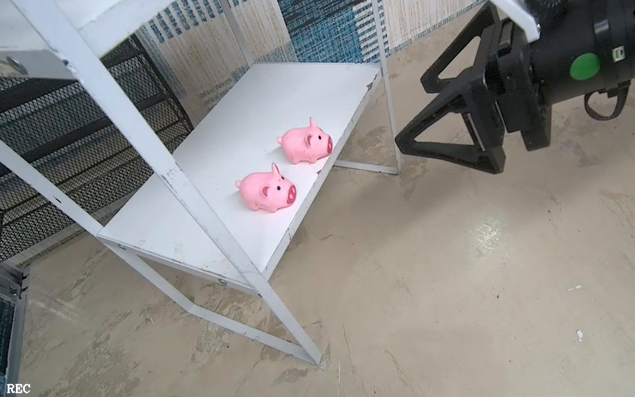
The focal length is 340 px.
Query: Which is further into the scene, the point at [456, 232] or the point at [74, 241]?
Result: the point at [74, 241]
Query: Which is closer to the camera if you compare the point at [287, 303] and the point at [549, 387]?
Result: the point at [549, 387]
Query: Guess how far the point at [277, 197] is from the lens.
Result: 293 mm
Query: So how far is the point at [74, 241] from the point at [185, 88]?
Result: 321 mm
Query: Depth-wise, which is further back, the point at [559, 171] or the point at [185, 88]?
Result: the point at [185, 88]
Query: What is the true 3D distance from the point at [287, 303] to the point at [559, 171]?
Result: 402 mm
